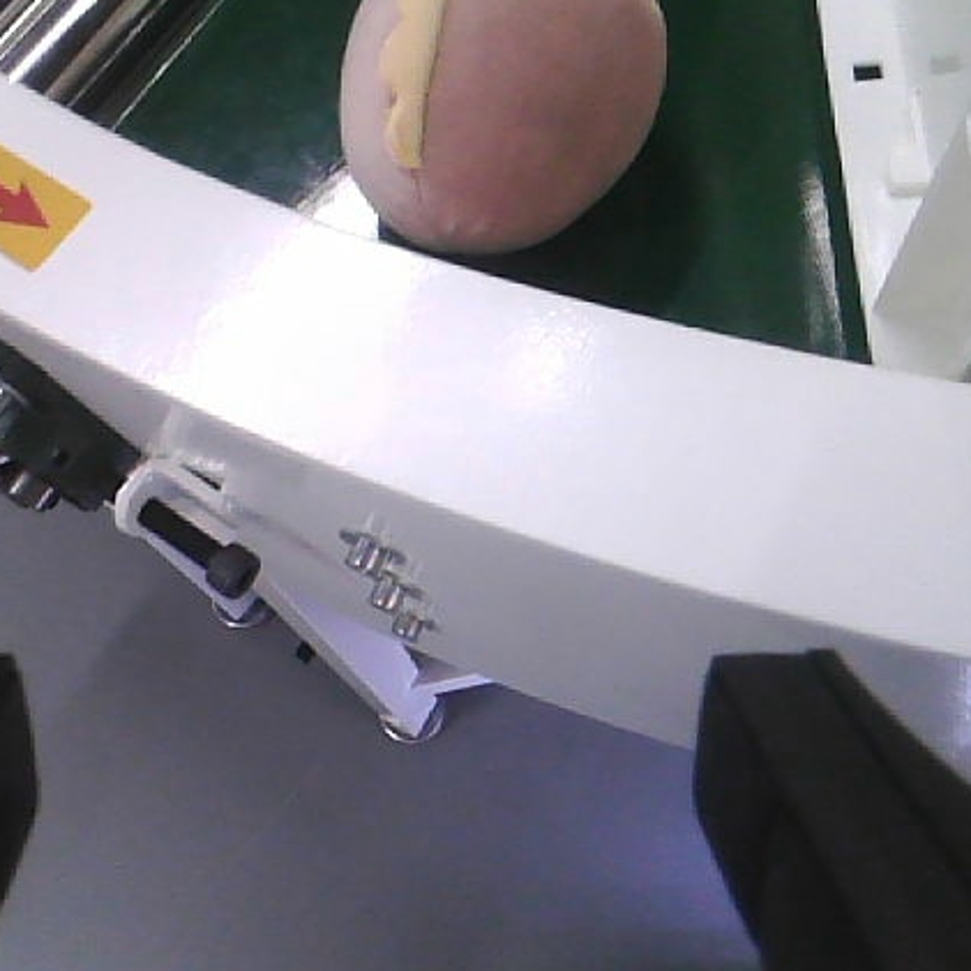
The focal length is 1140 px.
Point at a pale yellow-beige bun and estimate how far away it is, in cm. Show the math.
Position in the image: (501, 72)
Edge pixels: (342, 96), (658, 96)
Size in the image = 658 − 342 = 316 px
Actual size ≈ 7.8 cm
Distance = focal length × actual size ÷ size in the image = 1140 × 7.8 ÷ 316 = 28.1 cm
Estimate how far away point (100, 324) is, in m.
0.288
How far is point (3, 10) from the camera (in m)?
0.394
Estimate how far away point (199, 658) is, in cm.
109.8
